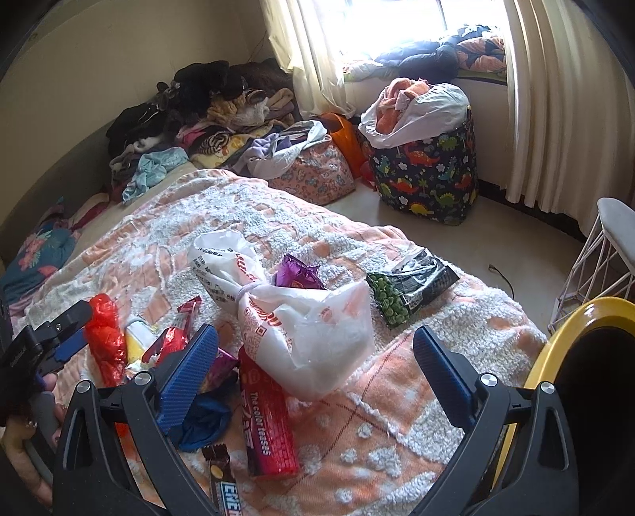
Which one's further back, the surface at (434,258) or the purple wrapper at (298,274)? The surface at (434,258).
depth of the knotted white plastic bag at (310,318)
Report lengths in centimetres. 11.8 centimetres.
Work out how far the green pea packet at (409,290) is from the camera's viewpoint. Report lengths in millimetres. 171 millimetres.
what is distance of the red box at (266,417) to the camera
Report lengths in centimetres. 11.0 centimetres.
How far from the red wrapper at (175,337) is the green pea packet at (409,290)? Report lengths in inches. 7.0 inches.
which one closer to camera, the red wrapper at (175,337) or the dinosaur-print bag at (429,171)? The red wrapper.
